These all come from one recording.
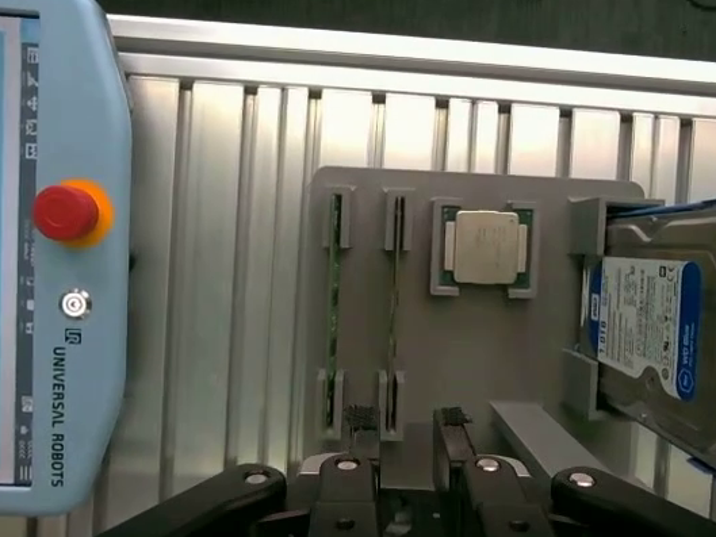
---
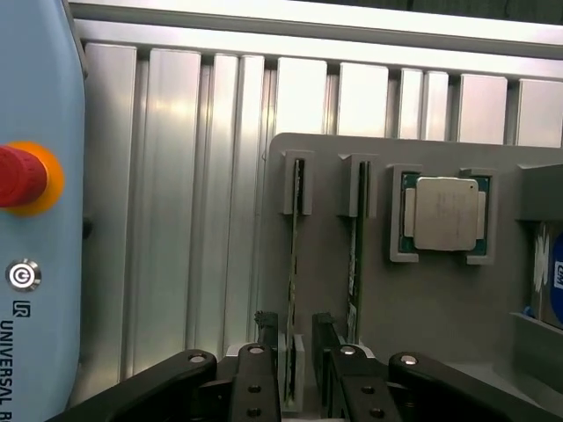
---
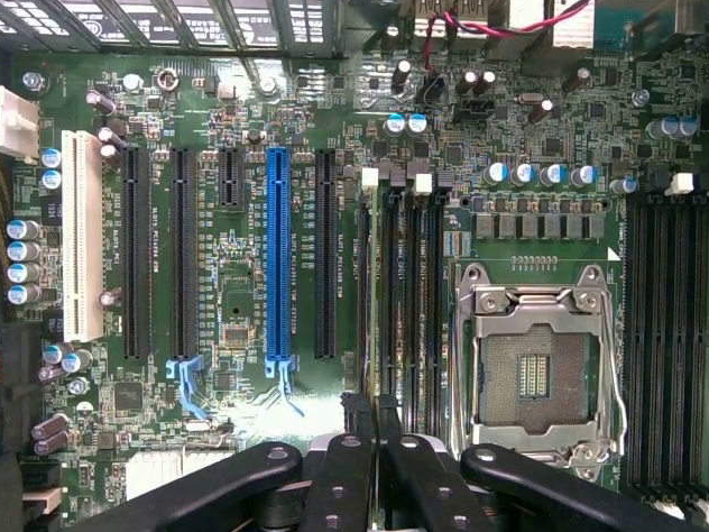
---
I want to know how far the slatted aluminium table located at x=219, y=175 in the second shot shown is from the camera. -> approx. 0.219 m
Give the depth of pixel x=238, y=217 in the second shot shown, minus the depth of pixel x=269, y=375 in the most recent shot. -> 0.031 m
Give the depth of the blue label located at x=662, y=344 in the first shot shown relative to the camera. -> approx. 0.234 m
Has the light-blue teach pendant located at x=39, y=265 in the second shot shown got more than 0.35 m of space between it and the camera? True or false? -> false
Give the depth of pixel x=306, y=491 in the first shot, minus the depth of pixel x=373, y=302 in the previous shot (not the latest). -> -0.110 m
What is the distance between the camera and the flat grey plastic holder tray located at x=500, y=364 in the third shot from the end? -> approx. 0.330 m
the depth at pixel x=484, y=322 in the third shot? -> approx. 0.196 m
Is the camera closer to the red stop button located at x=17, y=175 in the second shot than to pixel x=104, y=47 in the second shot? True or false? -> true
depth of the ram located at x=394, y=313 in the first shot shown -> approx. 0.325 m
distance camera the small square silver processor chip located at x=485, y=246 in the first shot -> approx. 0.313 m
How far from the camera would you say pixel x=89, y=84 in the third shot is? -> approx. 0.191 m
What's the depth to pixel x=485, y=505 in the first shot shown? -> approx. 0.091 m
